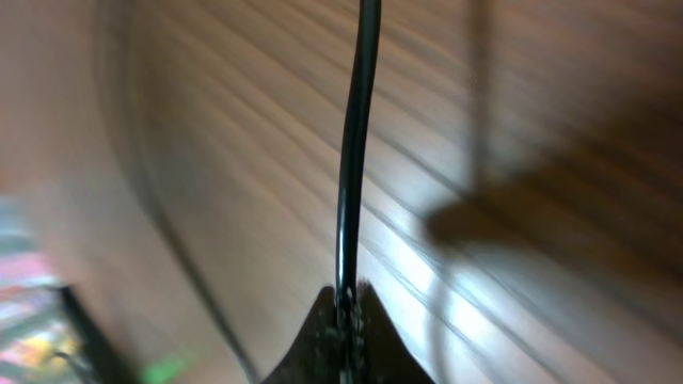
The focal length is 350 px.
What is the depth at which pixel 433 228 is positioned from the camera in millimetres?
105

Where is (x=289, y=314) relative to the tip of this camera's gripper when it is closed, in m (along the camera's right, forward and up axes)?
(-0.023, 0.071, -0.024)

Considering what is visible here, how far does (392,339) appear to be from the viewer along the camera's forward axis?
64mm

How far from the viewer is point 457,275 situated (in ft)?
0.34

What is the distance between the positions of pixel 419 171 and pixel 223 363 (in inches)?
8.00

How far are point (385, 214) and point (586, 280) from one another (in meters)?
0.06

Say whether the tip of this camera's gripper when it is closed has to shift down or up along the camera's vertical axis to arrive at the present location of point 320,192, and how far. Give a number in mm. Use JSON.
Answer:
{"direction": "up", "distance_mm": 34}

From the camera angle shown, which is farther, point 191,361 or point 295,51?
point 191,361

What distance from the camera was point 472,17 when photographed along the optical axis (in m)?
0.08

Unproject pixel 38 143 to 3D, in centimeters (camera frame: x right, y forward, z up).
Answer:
(-31.7, 36.3, 5.0)

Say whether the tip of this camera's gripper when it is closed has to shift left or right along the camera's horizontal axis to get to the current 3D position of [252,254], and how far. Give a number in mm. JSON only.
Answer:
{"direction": "left", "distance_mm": 42}

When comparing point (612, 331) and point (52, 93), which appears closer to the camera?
point (612, 331)

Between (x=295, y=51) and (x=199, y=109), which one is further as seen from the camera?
(x=199, y=109)

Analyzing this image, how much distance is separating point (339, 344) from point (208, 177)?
13.5 cm

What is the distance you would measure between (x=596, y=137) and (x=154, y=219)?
24.2 cm

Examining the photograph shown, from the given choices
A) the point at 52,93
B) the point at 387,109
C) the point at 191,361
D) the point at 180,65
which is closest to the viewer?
the point at 387,109

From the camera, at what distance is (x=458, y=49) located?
8.7 centimetres

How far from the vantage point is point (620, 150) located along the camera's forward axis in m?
0.07

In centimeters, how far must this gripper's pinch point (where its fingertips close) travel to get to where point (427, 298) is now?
3.5

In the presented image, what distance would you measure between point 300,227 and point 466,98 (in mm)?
83

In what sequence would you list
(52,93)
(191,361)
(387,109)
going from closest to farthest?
(387,109), (191,361), (52,93)

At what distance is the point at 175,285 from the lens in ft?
0.80

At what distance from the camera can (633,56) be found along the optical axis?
67mm

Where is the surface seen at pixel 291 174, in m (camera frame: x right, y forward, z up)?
(-0.018, 0.137, 0.006)

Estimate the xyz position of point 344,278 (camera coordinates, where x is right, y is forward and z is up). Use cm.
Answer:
(0.1, 8.6, -2.2)

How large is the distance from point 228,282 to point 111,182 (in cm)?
14.3

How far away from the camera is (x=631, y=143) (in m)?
0.07
